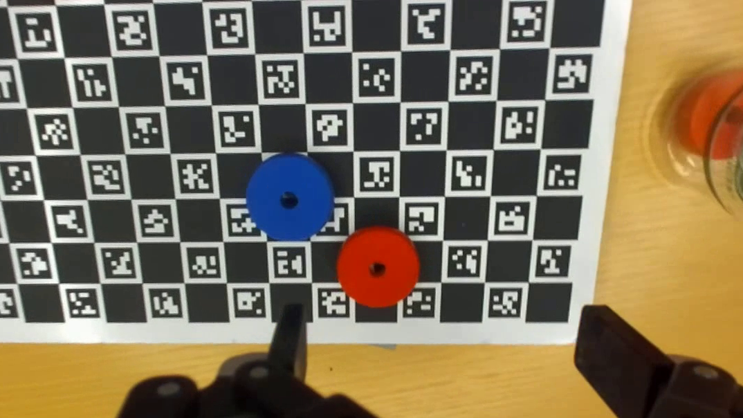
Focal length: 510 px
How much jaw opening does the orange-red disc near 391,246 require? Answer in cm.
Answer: 3.6cm.
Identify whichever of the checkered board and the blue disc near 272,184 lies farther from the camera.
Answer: The checkered board.
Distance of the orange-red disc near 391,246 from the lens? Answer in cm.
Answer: 22.0cm.
